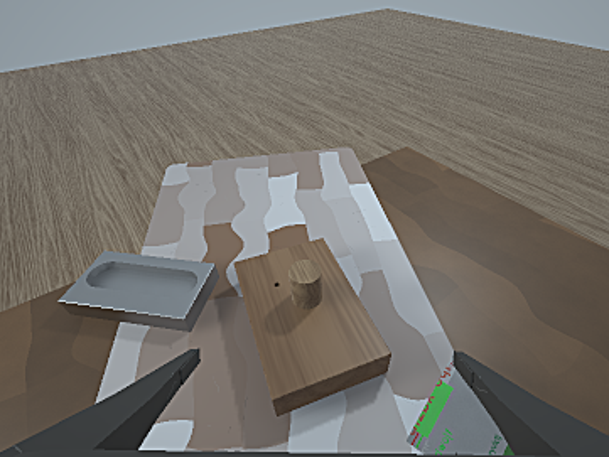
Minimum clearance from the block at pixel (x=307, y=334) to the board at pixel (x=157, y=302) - 2.1 cm
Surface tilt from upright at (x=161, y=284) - 90 deg
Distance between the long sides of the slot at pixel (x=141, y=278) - 3.1 cm
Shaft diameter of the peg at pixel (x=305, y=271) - 2.4 cm
